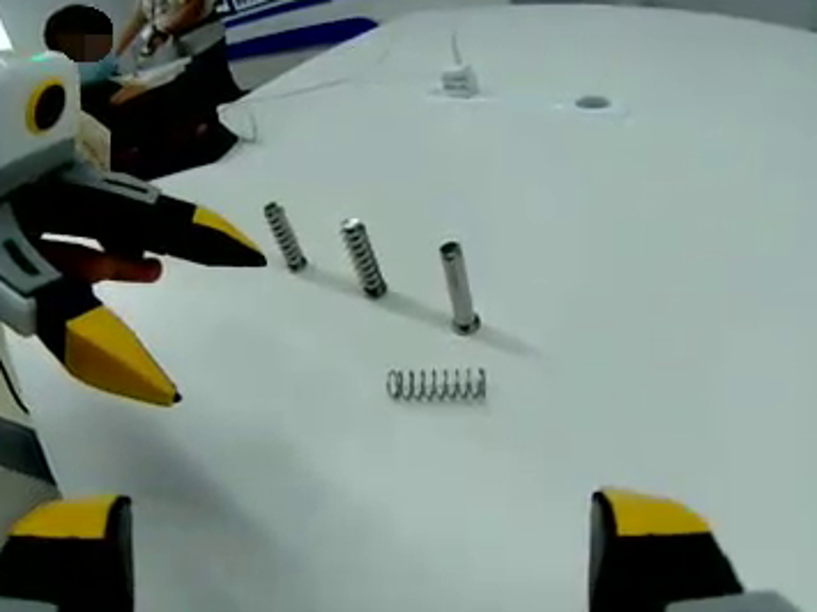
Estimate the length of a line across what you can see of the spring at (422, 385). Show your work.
Physical size ~ 5.4 cm
Opposite edges: (387, 385), (486, 385)
Size in pixels = 486 - 387 = 99 px
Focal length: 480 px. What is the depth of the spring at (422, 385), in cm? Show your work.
Depth = focal length * physical size / size in pixels = 480 * 5.4 / 99 = 26.2 cm
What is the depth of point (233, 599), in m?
0.183
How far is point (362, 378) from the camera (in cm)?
27.2
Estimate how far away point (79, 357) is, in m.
0.155
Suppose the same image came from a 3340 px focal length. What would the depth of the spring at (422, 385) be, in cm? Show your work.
Depth = focal length * physical size / size in pixels = 3340 * 5.4 / 99 = 182.2 cm
